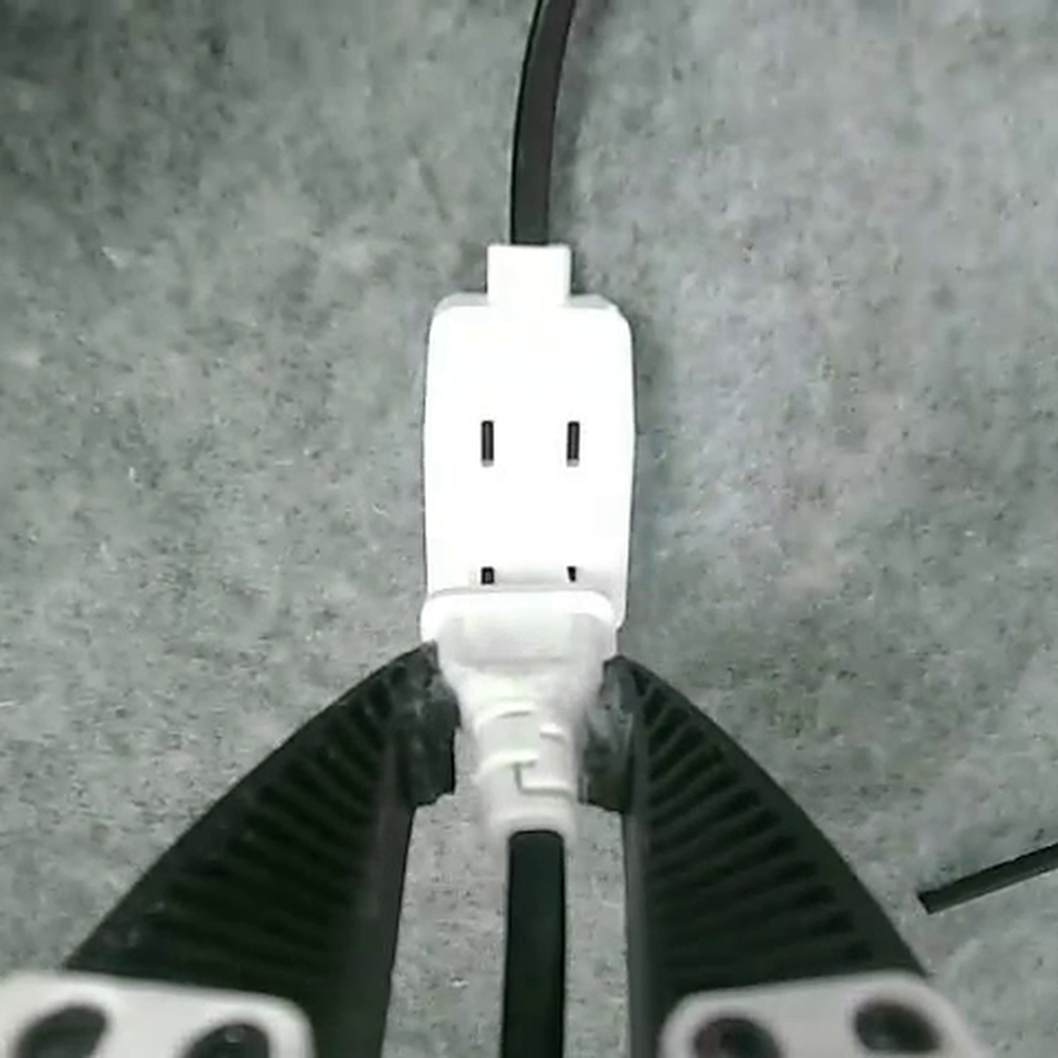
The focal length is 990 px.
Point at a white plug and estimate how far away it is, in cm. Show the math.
Position in the image: (530, 391)
Edges: (522, 828), (533, 247)
Span in pixels = √((533 − 522)² + (828 − 247)²) = 581 px
Actual span ≈ 7.7 cm
Depth = focal length × actual span ÷ span in pixels = 990 × 7.7 ÷ 581 = 13.1 cm
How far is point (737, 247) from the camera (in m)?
0.149
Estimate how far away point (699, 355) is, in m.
0.155
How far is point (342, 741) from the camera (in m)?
0.108
